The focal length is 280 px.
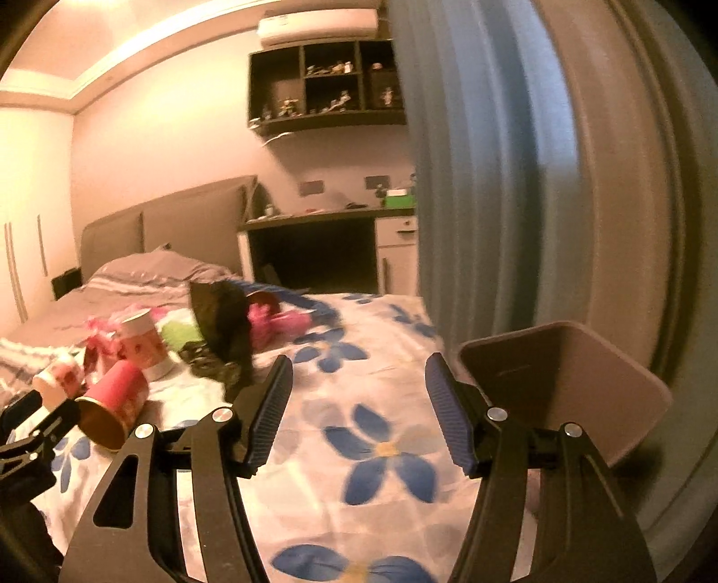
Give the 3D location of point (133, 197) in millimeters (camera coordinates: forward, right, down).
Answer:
(1616, -1841, -801)

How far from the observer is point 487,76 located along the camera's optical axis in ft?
1.674

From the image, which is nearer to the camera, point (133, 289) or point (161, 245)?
point (133, 289)

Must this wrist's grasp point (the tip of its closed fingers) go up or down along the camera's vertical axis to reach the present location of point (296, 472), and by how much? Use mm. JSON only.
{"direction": "down", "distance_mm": 101}

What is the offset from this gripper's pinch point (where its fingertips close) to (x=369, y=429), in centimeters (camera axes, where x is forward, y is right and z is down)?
(9.8, 0.9, 8.3)

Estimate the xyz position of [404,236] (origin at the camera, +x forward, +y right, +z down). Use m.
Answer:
(1.383, 0.236, -0.296)

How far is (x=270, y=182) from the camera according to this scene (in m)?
1.762

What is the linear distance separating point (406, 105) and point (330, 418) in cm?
149.5

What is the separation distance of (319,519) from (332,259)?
1.602m

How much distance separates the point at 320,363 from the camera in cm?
31.2

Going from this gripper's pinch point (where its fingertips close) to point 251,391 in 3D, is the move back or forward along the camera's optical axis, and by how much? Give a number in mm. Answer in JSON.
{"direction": "back", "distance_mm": 41}

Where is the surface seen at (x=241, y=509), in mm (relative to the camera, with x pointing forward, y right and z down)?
(46, -27, 50)

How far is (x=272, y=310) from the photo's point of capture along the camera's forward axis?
0.366m

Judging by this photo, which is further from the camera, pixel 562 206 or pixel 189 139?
pixel 189 139

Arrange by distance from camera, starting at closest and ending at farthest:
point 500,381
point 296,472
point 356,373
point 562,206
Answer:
point 296,472 < point 356,373 < point 500,381 < point 562,206

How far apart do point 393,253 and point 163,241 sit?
1.538 metres

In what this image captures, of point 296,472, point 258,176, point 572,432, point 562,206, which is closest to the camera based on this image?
point 572,432

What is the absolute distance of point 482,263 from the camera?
74.6 cm

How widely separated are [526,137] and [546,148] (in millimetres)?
73

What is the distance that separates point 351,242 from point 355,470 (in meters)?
1.469

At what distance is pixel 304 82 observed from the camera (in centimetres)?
131.6

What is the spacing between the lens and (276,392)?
93 mm

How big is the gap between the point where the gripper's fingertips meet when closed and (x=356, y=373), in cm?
18.0

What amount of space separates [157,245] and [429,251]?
1756mm

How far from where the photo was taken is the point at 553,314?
20.79 inches

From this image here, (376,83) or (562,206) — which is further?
(376,83)

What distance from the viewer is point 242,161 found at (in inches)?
66.17
